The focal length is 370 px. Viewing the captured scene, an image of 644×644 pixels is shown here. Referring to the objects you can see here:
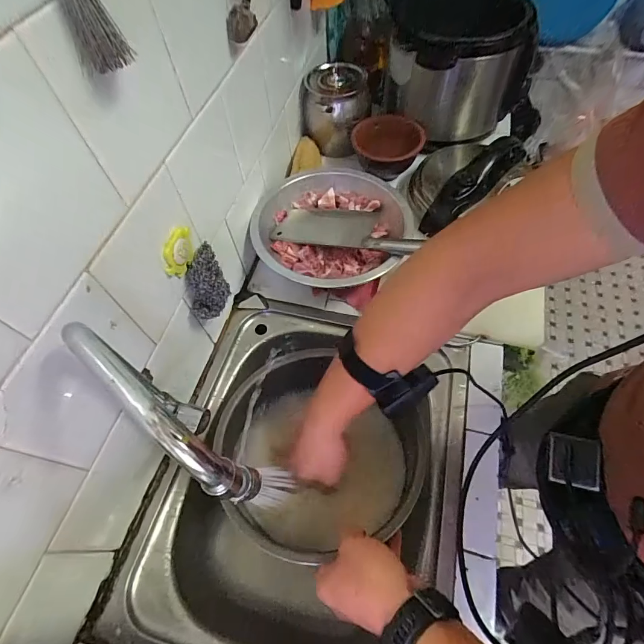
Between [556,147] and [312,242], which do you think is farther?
[556,147]

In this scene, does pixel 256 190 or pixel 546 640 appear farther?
pixel 256 190

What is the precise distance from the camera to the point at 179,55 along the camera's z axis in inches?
25.36

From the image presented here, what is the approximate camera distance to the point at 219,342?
627 millimetres

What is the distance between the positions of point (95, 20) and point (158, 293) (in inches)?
10.12

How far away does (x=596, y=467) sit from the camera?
390mm

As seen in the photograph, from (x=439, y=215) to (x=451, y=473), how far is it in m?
0.451

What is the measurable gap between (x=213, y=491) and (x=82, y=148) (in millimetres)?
300

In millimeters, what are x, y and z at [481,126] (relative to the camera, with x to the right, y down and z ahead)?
(371, -454, 864)

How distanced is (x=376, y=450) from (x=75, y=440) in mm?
355

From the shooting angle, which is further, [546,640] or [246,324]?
[246,324]

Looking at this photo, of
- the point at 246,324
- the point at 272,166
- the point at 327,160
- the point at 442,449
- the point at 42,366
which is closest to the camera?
the point at 42,366

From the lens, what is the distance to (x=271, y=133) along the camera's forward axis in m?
0.870

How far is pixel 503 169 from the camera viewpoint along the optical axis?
73.0 cm

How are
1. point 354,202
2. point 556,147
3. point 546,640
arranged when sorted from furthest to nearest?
point 556,147 → point 354,202 → point 546,640

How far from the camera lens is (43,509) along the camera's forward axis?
1.123ft

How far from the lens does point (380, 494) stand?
484mm

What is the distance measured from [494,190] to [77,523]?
837mm

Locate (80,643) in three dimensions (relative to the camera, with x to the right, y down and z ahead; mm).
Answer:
(-273, 363, 419)

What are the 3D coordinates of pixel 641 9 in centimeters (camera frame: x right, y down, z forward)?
(132.0, -128.7, 153.0)

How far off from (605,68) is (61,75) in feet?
7.109

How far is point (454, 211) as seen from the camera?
0.673 metres

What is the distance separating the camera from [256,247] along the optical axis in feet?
2.070
